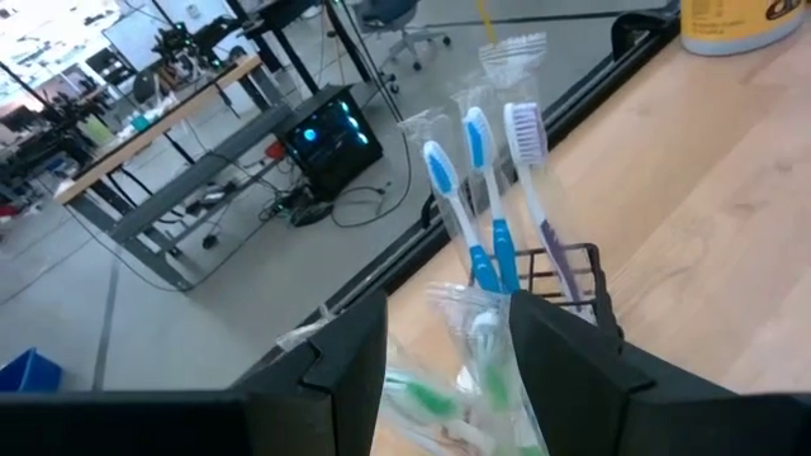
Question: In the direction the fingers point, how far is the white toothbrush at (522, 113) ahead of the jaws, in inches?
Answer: 3.7 inches more.

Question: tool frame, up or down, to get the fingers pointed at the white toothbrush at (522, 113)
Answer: Move up.

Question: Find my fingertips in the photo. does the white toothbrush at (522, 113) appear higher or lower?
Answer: The white toothbrush at (522, 113) is higher in the photo.

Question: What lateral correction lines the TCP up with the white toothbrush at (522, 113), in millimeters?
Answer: Looks like 40 millimeters right.

